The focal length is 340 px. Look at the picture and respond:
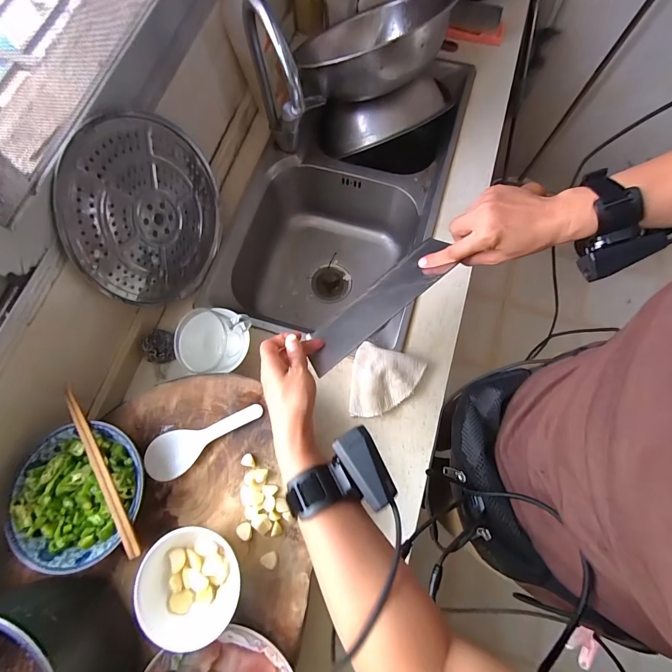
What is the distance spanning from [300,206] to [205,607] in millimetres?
800

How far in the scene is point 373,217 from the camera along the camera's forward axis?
0.888 meters

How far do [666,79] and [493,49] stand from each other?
26.04 inches

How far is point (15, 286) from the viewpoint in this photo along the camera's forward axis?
0.404 meters

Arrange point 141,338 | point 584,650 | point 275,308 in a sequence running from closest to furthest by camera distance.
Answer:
point 584,650
point 141,338
point 275,308

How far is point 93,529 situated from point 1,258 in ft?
1.137

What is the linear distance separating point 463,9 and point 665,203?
812 mm

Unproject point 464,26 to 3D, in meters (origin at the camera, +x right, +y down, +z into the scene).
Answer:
(0.310, -0.747, 0.812)

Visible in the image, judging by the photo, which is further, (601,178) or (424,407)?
(424,407)

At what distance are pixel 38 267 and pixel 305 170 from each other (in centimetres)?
55.4

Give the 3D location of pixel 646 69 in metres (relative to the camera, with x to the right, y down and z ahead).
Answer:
(0.932, -0.800, 1.010)

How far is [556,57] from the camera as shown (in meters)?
1.051

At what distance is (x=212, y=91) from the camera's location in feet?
2.210

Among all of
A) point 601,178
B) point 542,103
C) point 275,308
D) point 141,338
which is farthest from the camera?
point 542,103

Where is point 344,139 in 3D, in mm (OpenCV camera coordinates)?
(18, -447, 767)

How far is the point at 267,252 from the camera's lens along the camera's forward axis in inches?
34.92

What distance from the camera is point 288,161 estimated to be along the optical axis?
0.754 m

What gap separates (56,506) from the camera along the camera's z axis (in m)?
0.425

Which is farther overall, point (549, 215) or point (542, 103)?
point (542, 103)

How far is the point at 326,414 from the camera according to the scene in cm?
58.8

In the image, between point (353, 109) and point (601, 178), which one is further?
point (353, 109)

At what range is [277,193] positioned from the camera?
0.799m

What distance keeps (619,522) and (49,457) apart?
2.015ft
